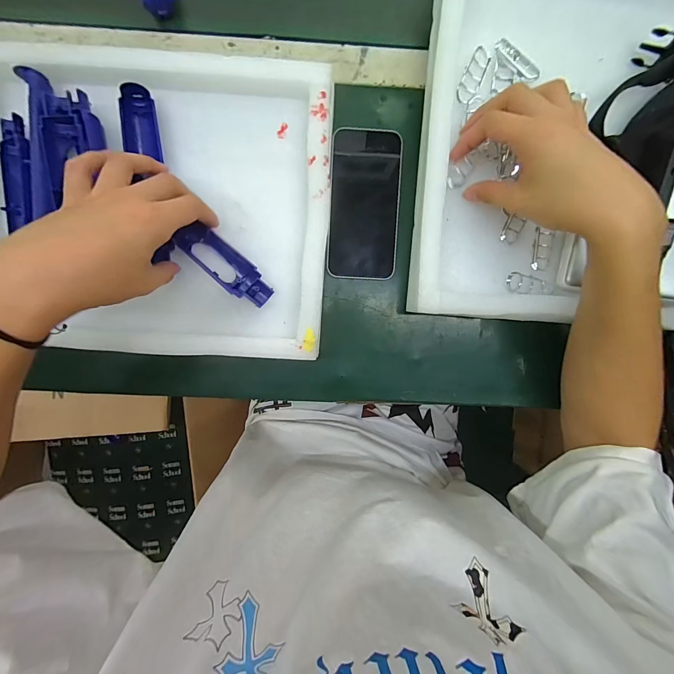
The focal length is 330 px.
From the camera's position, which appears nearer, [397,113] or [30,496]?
[30,496]

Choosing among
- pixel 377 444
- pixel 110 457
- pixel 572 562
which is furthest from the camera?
pixel 110 457

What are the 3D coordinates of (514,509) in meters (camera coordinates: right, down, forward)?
(0.215, 0.209, 0.403)

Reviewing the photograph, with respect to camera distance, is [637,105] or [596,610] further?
[637,105]

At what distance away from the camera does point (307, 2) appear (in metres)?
0.482

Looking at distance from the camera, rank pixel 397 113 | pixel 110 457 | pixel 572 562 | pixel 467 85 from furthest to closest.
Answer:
1. pixel 110 457
2. pixel 397 113
3. pixel 467 85
4. pixel 572 562

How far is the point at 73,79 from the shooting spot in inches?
12.83

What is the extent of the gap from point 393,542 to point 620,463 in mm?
219

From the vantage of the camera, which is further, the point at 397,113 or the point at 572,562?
the point at 397,113

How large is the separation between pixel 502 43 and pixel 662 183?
0.654ft

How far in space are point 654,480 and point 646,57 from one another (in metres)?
0.410

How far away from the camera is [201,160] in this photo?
13.56 inches

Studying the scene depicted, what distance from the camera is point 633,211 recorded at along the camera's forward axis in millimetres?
235

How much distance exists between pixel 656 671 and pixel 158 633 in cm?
31.3

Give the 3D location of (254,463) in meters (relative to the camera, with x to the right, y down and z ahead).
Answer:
(-0.110, 0.168, 0.442)

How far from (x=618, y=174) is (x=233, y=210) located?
0.332 metres

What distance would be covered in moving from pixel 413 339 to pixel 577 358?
158mm

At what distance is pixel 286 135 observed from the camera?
13.65 inches

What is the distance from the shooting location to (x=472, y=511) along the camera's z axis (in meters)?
0.365

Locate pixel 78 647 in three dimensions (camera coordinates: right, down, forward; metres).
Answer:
(-0.173, 0.207, 0.222)

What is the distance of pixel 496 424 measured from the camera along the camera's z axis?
3.434ft

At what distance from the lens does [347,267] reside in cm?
37.1

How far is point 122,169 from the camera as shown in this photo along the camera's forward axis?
0.268 metres
